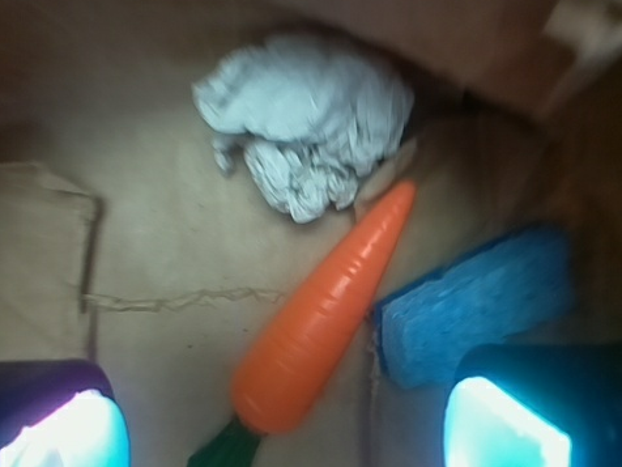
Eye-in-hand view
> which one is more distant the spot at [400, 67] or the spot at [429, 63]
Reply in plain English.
My answer is the spot at [400, 67].
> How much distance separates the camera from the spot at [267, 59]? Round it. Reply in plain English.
Approximately 12 centimeters.
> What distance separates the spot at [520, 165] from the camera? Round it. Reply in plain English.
That's 15 centimeters.
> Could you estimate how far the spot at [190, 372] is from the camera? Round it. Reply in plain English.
It's about 15 centimeters away.
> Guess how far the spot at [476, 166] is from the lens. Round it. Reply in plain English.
Around 16 centimeters.
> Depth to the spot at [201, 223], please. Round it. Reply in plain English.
The depth is 16 centimeters.
